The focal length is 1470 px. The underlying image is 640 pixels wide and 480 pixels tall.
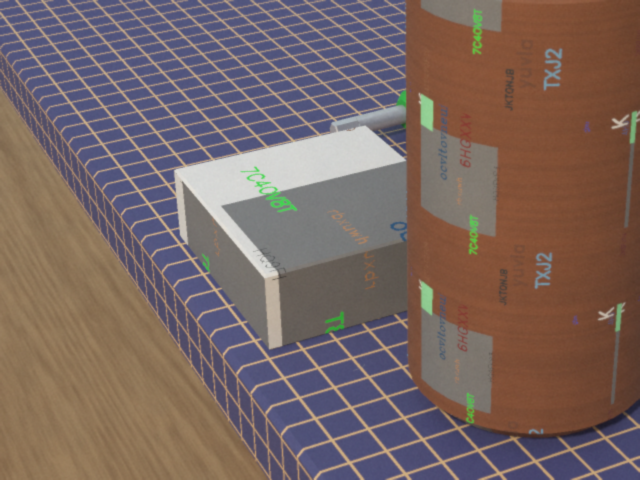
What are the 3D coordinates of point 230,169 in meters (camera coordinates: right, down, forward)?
(-0.031, -0.024, 0.510)

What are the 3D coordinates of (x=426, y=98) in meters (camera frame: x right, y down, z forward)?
(0.028, -0.037, 0.379)

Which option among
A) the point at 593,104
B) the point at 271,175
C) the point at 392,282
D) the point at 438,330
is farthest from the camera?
the point at 271,175

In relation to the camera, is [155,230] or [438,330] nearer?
[438,330]

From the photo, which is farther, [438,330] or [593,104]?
[438,330]

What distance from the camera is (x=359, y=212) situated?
479 mm

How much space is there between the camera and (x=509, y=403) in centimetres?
40.6

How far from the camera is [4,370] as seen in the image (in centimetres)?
172.1

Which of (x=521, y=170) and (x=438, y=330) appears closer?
(x=521, y=170)

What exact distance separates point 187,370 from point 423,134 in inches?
53.02

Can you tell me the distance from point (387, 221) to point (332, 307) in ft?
0.112

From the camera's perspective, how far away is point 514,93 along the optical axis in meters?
0.360

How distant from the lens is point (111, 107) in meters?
0.626

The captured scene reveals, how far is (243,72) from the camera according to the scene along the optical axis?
0.653 m

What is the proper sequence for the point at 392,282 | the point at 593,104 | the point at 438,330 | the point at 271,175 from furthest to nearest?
the point at 271,175 → the point at 392,282 → the point at 438,330 → the point at 593,104

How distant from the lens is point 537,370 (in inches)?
15.70

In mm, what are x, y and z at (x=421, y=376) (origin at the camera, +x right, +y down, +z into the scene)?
(29, 40, 425)

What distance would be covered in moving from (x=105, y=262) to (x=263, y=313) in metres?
1.498

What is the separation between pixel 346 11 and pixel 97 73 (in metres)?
0.131

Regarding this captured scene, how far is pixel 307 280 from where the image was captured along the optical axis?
1.490ft

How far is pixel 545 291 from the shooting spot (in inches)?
15.21

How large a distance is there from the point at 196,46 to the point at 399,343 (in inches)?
10.44

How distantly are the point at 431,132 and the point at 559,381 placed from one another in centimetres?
7.8
